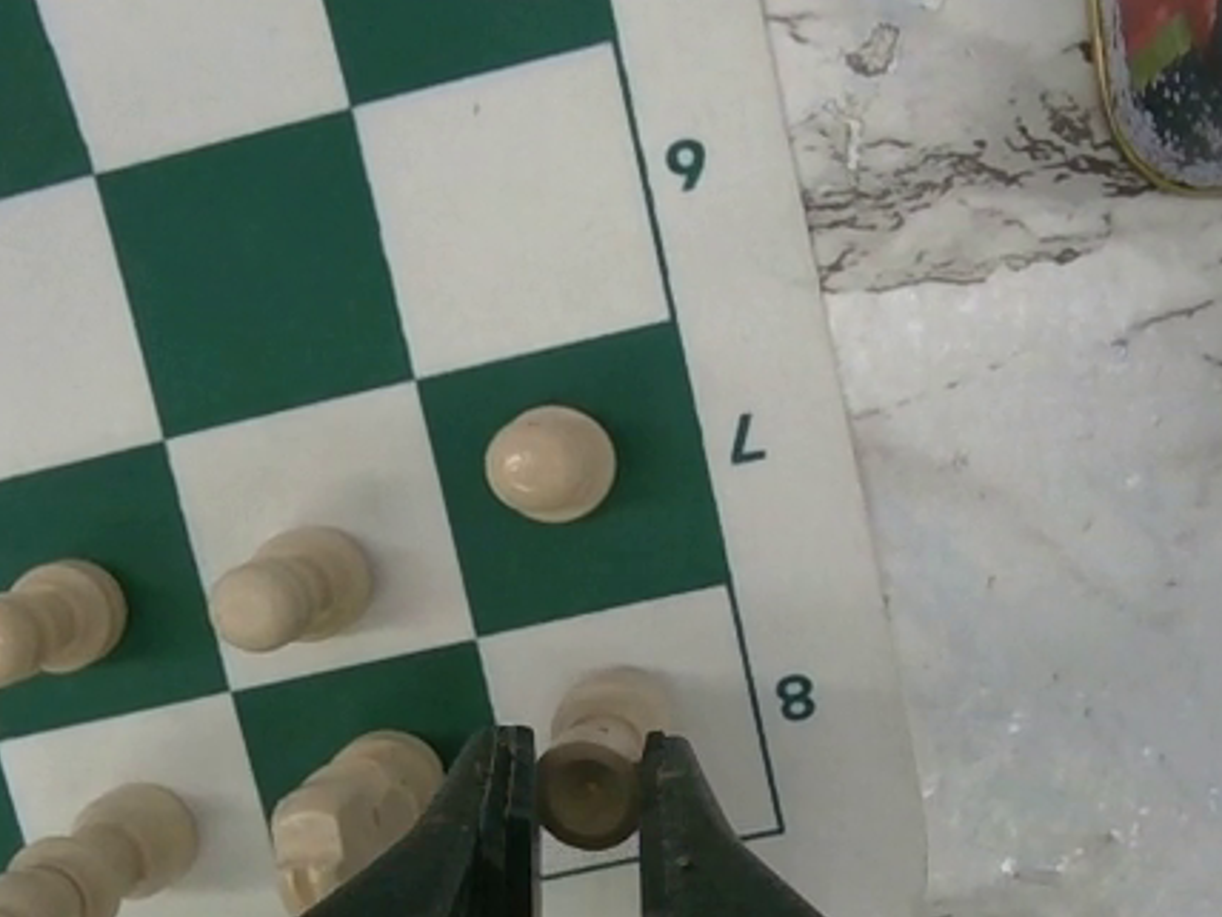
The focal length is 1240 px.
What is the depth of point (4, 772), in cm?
18.3
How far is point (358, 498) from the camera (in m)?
0.174
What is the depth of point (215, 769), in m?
0.181
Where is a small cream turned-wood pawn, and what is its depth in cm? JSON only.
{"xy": [47, 627], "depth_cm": 16.1}
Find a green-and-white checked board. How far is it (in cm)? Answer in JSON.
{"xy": [4, 241], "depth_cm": 17.1}
